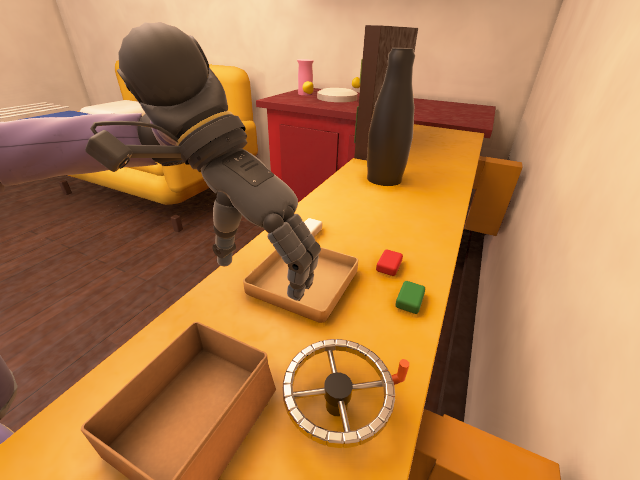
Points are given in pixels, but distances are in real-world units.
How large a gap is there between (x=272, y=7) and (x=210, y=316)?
8.266 feet

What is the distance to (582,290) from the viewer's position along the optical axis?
1.716ft

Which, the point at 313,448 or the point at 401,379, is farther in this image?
the point at 401,379

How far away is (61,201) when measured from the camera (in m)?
2.69

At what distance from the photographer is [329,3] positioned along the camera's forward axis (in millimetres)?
2129

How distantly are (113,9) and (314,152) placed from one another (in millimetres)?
2556

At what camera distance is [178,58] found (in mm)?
262

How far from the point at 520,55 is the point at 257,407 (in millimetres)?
2265

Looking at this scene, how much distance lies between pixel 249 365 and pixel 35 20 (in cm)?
433.6

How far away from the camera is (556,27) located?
5.320ft

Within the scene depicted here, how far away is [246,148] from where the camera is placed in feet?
8.64

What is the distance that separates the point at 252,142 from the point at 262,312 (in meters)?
2.39

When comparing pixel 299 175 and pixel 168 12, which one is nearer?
pixel 299 175

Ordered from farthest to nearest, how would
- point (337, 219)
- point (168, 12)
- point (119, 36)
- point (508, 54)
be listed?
point (119, 36)
point (168, 12)
point (508, 54)
point (337, 219)

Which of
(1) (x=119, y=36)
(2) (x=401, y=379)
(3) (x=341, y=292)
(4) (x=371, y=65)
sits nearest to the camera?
(2) (x=401, y=379)

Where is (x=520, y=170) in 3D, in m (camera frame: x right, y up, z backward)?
(0.812, 0.282, -1.306)

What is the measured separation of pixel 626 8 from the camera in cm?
69.4

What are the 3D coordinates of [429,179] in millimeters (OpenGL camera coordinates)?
(352, 195, -1038)

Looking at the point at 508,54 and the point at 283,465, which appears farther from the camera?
the point at 508,54

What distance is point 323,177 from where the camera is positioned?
6.769 feet

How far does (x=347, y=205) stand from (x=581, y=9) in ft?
3.80

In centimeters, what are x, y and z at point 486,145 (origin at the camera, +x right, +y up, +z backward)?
(109.9, 62.4, -212.9)

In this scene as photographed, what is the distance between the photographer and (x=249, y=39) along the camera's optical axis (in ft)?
8.17
